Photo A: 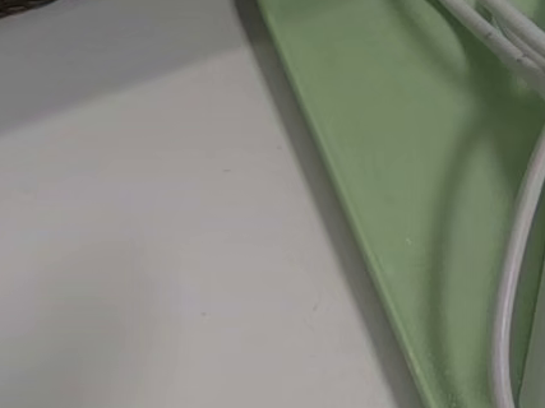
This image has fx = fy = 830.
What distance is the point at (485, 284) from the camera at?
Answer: 29.8 centimeters
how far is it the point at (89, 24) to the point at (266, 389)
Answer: 16.0 centimeters
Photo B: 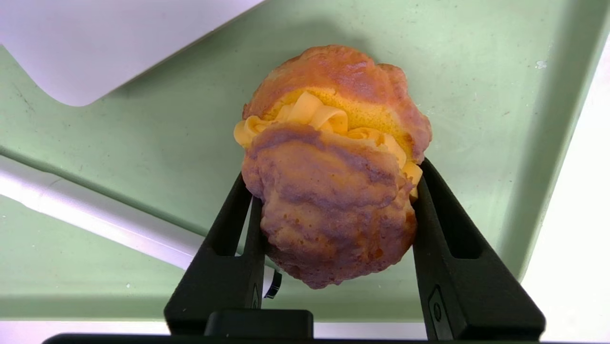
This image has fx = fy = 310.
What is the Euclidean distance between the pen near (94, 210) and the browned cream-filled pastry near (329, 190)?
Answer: 11.7 centimeters
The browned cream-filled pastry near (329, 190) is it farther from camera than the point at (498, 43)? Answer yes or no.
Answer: No
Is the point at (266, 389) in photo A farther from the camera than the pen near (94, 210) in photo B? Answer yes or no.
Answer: Yes
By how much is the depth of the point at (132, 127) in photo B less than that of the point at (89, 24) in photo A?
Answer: 19.5 centimeters
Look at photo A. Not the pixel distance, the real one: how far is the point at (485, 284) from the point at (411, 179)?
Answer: 4.6 centimeters
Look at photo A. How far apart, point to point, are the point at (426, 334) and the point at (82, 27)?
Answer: 17.9 centimeters
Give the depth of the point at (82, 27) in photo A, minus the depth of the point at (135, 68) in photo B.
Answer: 23.3 centimeters
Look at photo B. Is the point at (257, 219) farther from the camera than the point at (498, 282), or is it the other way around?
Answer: The point at (257, 219)
